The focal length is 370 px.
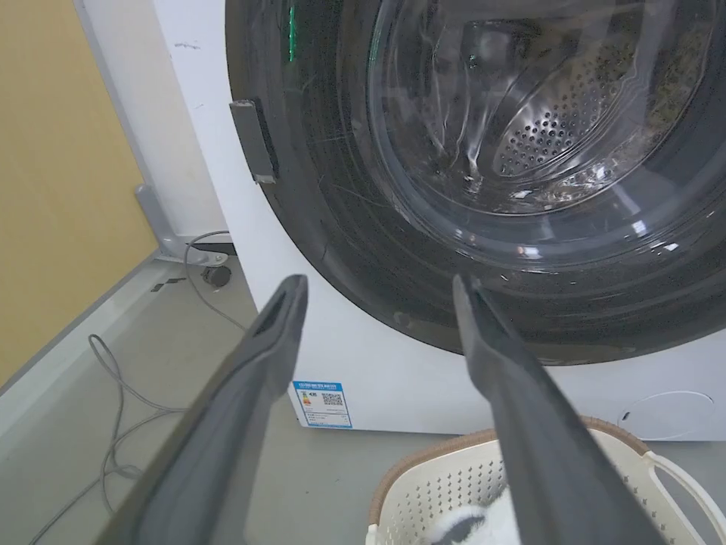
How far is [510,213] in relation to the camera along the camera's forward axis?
35.3cm

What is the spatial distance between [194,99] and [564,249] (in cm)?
35.3

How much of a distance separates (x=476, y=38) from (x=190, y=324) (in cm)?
82.2

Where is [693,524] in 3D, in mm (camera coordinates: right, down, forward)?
(406, 312, 408)

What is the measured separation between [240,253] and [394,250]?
0.160 metres

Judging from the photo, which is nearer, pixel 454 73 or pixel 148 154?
pixel 454 73

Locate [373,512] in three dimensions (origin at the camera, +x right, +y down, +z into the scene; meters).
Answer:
(0.009, 0.223, 0.343)

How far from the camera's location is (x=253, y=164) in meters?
0.282

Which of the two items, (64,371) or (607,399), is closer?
(607,399)

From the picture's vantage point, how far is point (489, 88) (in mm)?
305

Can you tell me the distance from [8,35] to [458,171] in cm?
82.8

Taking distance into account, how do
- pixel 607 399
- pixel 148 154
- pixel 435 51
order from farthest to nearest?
pixel 148 154 > pixel 607 399 > pixel 435 51

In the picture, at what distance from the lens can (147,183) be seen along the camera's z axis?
3.137 feet

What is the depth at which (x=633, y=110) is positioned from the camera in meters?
0.293

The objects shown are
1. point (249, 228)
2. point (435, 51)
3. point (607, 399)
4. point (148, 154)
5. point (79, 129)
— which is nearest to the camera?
point (435, 51)

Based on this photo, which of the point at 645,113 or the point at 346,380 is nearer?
the point at 645,113

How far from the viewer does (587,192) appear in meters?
0.334

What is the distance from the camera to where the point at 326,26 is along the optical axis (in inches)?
9.79

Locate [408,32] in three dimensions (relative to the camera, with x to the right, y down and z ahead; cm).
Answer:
(3.4, -18.4, 27.2)

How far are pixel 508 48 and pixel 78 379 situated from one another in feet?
3.105

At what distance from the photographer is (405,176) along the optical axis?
33.2cm

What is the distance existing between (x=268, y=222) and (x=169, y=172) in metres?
0.748

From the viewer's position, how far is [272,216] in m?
0.349
